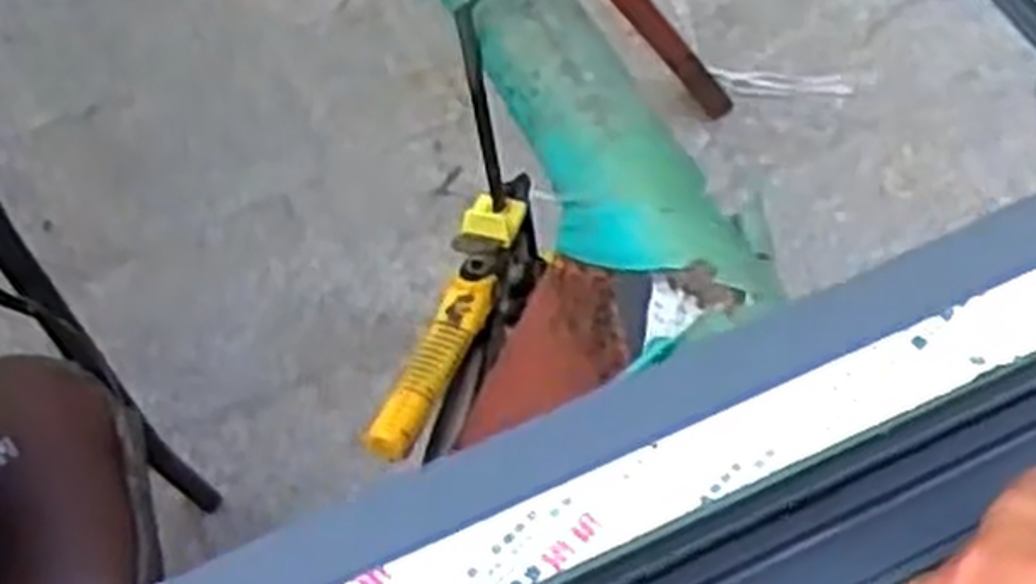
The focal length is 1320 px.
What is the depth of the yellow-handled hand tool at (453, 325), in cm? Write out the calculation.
Edge pixels: (525, 176), (395, 463)
Real size across the view ~ 16.5 cm
Size in the image = sqrt((525 - 395)**2 + (463 - 176)**2) = 315 px
Distance from the camera = focal length * real size / size in the image = 1320 * 16.5 / 315 = 69.1 cm
